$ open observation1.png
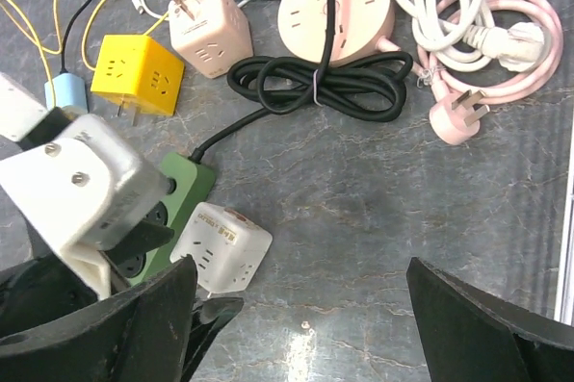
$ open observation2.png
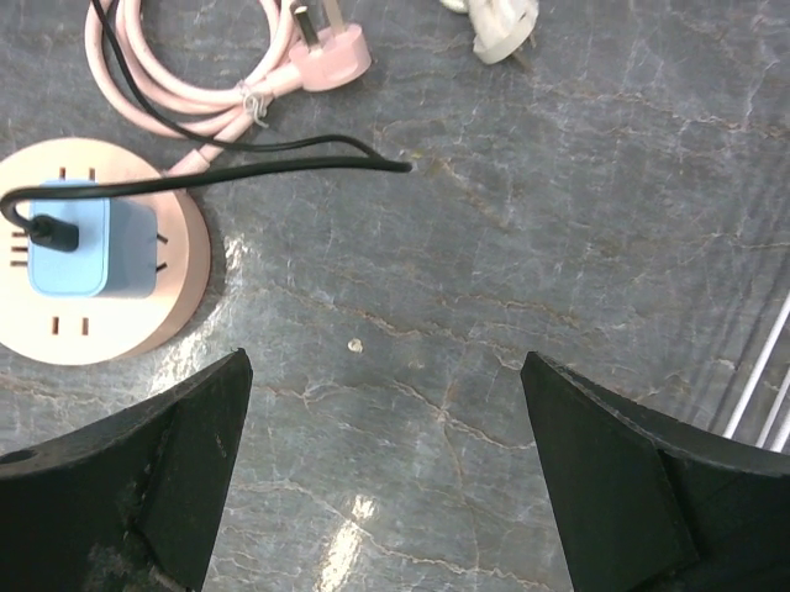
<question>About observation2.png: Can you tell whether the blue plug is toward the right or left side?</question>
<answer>left</answer>
